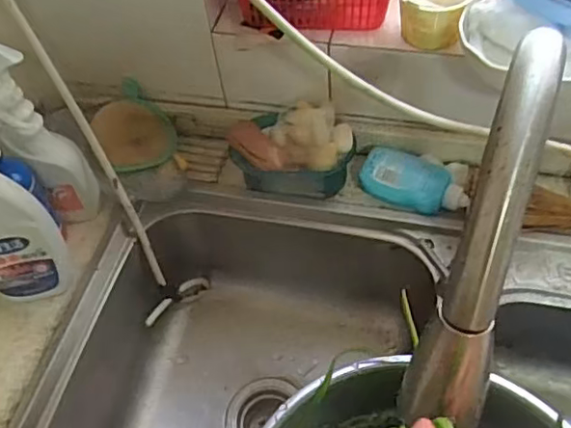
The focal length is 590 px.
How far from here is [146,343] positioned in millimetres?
791

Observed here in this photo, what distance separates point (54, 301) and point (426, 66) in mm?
514

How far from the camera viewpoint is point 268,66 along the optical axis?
2.381 ft

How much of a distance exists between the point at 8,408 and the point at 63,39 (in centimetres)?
49.4

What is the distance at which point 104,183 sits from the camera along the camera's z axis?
763 mm

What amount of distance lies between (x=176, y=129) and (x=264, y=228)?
0.20m

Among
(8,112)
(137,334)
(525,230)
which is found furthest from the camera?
(137,334)

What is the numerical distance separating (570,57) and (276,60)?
1.071ft

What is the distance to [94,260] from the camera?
2.320ft

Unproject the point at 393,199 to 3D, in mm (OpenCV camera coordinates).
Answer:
(130, -18, 715)

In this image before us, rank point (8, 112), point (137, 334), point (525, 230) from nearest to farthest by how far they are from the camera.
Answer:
point (8, 112) < point (525, 230) < point (137, 334)

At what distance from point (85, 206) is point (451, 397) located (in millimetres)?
556

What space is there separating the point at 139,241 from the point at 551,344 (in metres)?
0.52

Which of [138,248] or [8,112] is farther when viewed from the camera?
[138,248]

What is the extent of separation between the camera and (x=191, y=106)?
83.9 cm

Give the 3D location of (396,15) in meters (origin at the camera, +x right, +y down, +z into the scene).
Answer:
(0.125, -0.223, 0.666)

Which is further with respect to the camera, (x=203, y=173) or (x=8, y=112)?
(x=203, y=173)

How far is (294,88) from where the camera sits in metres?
0.73

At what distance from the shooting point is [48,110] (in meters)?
0.82

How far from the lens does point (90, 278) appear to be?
696 mm

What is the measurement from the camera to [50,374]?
0.63 meters

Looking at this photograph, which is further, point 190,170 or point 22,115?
point 190,170

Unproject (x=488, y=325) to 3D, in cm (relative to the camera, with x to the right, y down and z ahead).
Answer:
(11.1, 6.1, 32.4)
